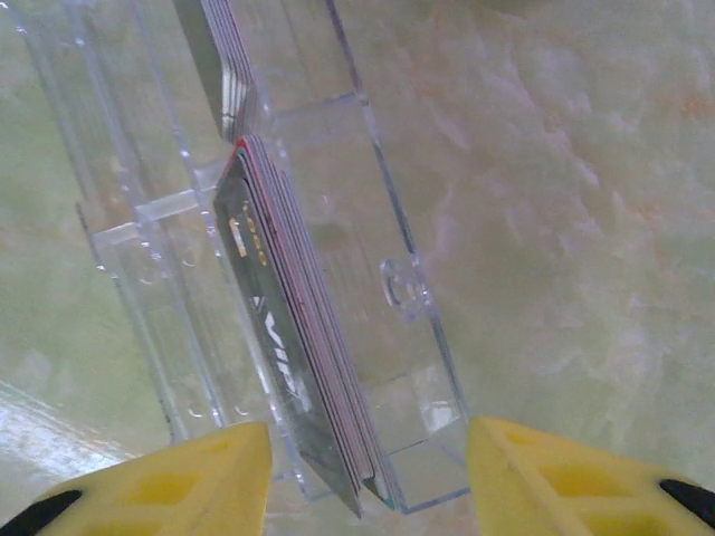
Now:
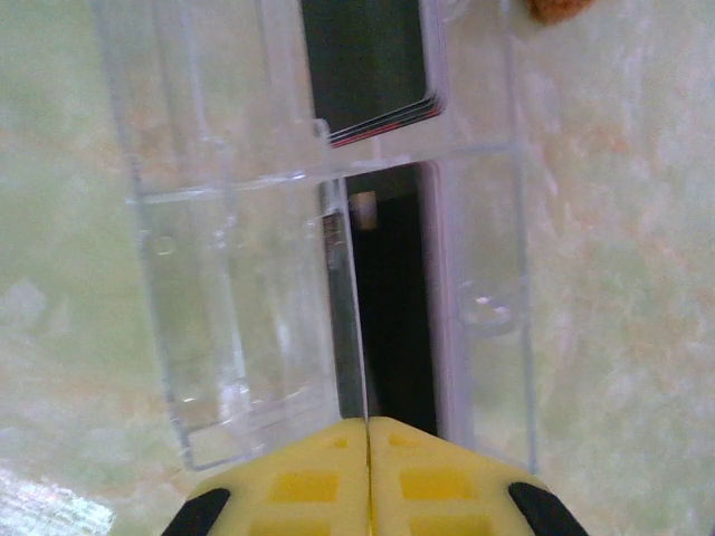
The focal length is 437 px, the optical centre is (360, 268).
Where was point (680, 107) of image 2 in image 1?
out of view
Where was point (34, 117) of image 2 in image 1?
[25, 213]
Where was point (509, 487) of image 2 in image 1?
on the gripper
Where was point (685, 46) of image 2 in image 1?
out of view
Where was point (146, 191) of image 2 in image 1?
[122, 260]
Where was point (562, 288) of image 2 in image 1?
[625, 299]
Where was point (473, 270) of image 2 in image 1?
[488, 292]
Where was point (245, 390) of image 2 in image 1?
hidden
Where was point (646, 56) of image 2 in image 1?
out of view
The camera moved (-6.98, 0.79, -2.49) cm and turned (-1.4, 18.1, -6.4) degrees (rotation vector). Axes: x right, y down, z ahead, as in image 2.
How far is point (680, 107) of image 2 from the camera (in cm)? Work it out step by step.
Match in image 1: out of view, so can't triangulate
Depth ≈ 30.8 cm
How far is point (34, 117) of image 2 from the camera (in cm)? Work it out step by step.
Match in image 1: (25, 213)
Lens distortion: small
Without the rotation = (25, 213) rotated by (1.4, -18.1, 6.4) degrees = (-266, 116)
Disparity in x = -266 − 34 = -300 px
Pixels from centre = -266 − 360 = -626 px
Depth = (focal length × move right − pixels from centre × move ahead) ÷ disparity = (437 × (-6.98) − (-626) × (-2.49)) ÷ (-300) = (-3050.26 − 1558.74) ÷ (-300) = -4609 ÷ (-300) = 15.4 cm
